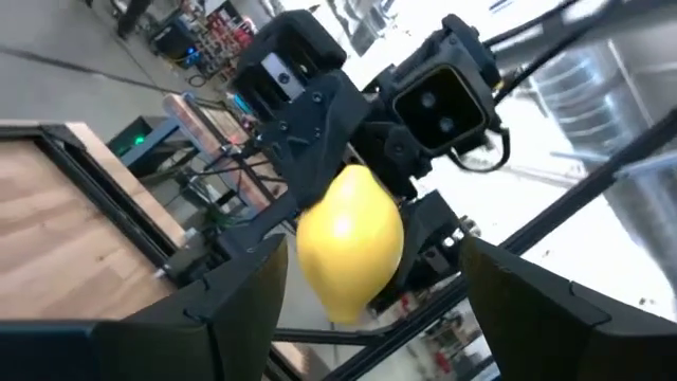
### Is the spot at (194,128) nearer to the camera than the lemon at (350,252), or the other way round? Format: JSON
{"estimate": "lemon at (350,252)"}

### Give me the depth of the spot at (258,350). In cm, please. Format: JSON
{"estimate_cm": 8.2}

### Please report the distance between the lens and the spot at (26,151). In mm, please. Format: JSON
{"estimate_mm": 552}

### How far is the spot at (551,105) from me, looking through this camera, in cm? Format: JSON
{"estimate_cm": 227.0}

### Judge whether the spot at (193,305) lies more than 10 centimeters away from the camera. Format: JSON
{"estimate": false}

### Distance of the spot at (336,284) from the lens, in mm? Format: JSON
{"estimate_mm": 129}

